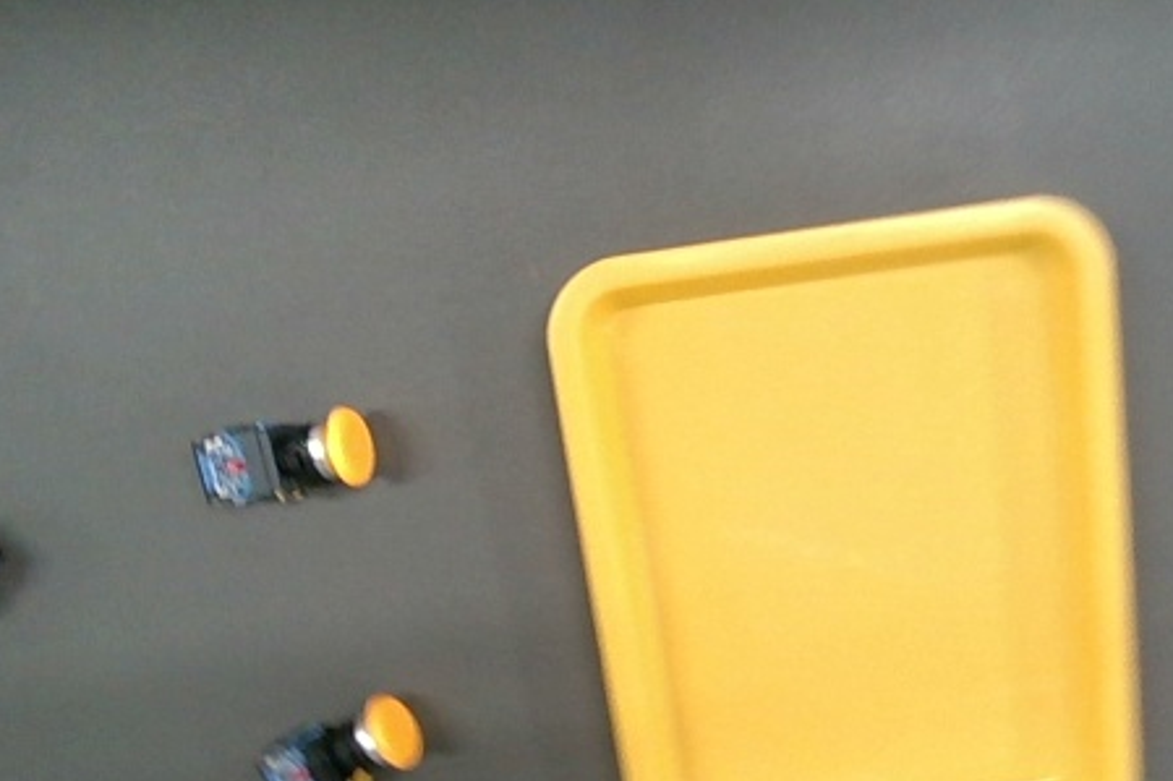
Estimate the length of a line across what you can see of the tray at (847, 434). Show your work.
Physical size ~ 26.8 cm
Edges: (591, 587), (1127, 510)
Apparent size = sqrt((1127 - 591)**2 + (587 - 510)**2) = 542 px
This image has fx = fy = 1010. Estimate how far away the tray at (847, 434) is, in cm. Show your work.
Depth = focal length * physical size / apparent size = 1010 * 26.8 / 542 = 49.9 cm
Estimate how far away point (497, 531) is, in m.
0.526
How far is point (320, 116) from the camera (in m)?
0.478
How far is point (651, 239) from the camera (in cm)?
49.1
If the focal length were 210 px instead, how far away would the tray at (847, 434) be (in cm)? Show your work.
Depth = focal length * physical size / apparent size = 210 * 26.8 / 542 = 10.4 cm
